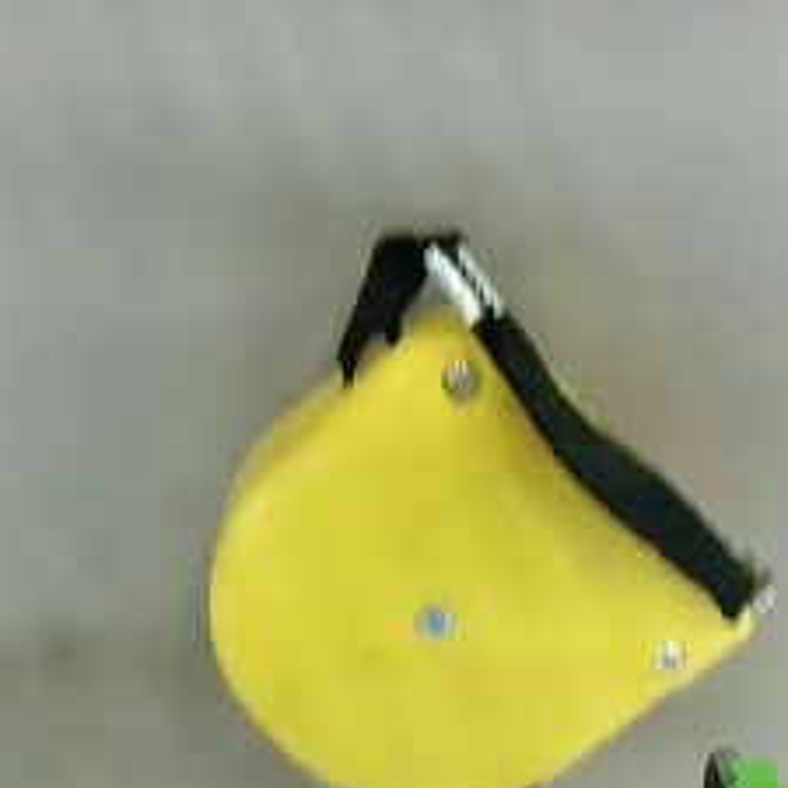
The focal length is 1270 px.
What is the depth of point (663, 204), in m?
0.159
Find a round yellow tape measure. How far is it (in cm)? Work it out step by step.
Location: (457, 586)
Edge pixels: (253, 719), (583, 421)
Apparent span = sqrt((583 - 253)^2 + (719 - 421)^2) = 445 px
Physical span ≈ 5.5 cm
Distance from the camera = focal length * physical span / apparent span = 1270 * 5.5 / 445 = 15.7 cm
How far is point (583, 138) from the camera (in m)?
0.156
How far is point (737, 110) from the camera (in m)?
0.155
